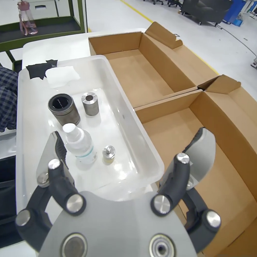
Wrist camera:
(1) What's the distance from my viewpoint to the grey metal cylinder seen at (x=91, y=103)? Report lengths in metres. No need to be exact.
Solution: 0.27 m
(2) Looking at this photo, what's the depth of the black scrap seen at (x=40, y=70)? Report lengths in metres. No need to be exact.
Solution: 0.24 m
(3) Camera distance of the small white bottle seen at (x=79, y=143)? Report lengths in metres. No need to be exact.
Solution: 0.16 m
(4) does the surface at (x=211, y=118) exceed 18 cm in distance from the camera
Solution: Yes
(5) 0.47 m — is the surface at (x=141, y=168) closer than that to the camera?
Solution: Yes
